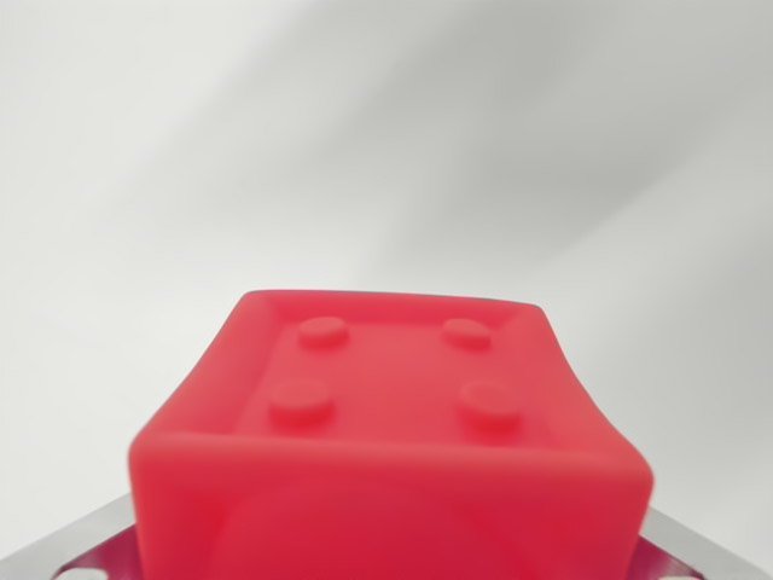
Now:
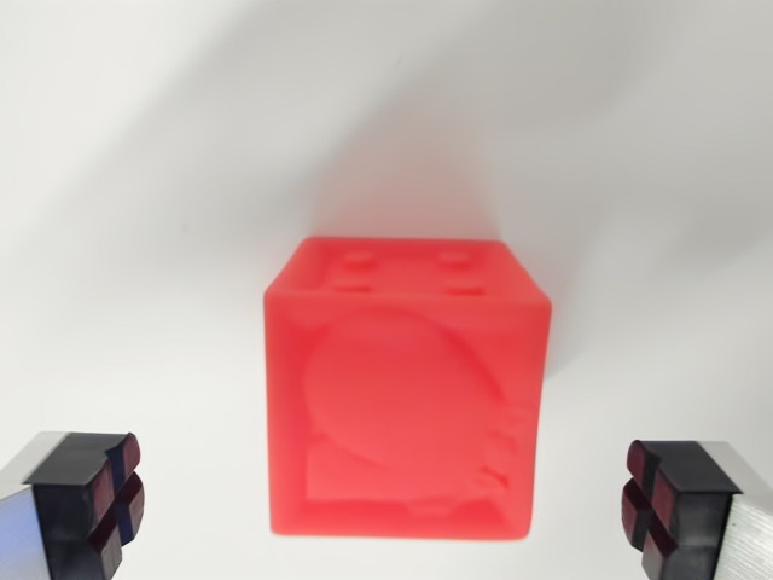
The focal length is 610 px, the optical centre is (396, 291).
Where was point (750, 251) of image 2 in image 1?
[648, 203]
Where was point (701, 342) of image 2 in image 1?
[615, 271]
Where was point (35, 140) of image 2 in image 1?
[139, 121]
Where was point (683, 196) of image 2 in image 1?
[598, 163]
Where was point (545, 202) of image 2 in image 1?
[501, 167]
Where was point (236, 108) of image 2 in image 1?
[282, 99]
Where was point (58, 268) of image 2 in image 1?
[151, 215]
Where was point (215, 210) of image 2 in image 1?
[266, 173]
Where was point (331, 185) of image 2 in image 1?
[349, 154]
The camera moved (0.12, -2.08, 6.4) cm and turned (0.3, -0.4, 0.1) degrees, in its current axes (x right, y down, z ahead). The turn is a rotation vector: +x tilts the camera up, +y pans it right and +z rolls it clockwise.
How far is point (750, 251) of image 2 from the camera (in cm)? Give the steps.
Match in image 1: (648, 203)
Lens distortion: small
With the camera's turn undone = (648, 203) rotated by (-0.3, 0.4, -0.1) degrees = (653, 206)
Shift in x = 653 - 750 = -97 px
Pixels from centre = 653 - 396 = 257 px
Depth = (focal length × move right - pixels from centre × move ahead) / shift = (610 × 0.12 - 257 × 6.4) / (-97) = (73.2 - 1644.8) / (-97) = -1571.6 / (-97) = 16.2 cm
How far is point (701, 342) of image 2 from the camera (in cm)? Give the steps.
Match in image 1: (615, 271)
Lens distortion: small
With the camera's turn undone = (615, 271) rotated by (-0.3, 0.4, -0.1) degrees = (620, 274)
Shift in x = 620 - 701 = -81 px
Pixels from centre = 620 - 396 = 224 px
Depth = (focal length × move right - pixels from centre × move ahead) / shift = (610 × 0.12 - 224 × 6.4) / (-81) = (73.2 - 1433.6) / (-81) = -1360.4 / (-81) = 16.8 cm
